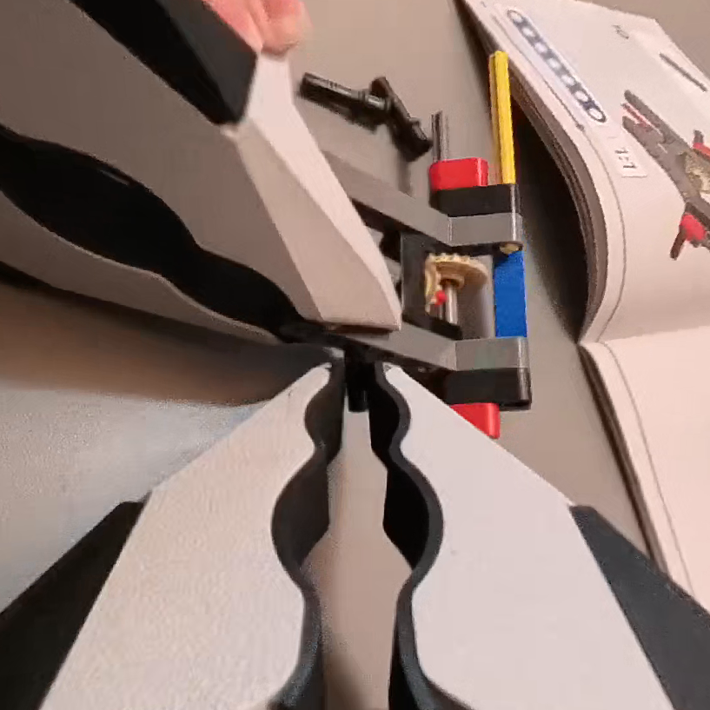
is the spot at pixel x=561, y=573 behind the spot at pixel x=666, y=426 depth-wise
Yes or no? no
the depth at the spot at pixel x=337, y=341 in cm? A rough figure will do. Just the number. 15
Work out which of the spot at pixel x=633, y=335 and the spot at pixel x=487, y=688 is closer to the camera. spot at pixel x=487, y=688
